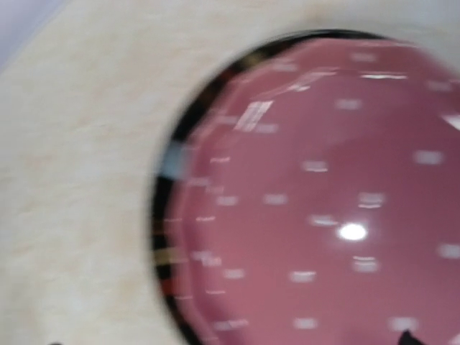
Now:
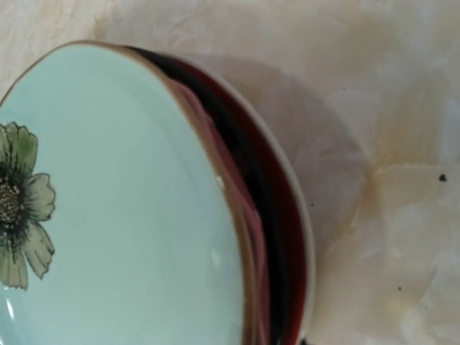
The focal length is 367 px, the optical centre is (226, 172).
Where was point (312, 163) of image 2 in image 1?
out of view
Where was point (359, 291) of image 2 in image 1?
out of view
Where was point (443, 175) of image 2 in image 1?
out of view
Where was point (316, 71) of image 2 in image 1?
out of view
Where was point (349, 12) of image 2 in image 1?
out of view
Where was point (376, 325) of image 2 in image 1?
out of view
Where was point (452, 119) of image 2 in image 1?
out of view
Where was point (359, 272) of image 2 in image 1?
out of view
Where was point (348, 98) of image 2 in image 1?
out of view
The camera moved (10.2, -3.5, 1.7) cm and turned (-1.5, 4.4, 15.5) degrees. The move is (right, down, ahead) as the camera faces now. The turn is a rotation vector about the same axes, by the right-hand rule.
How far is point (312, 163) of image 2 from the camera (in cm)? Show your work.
In image 1: out of view, so can't triangulate
Estimated depth ~ 16.2 cm
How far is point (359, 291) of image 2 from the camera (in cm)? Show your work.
In image 1: out of view, so can't triangulate
Estimated depth ~ 15.0 cm
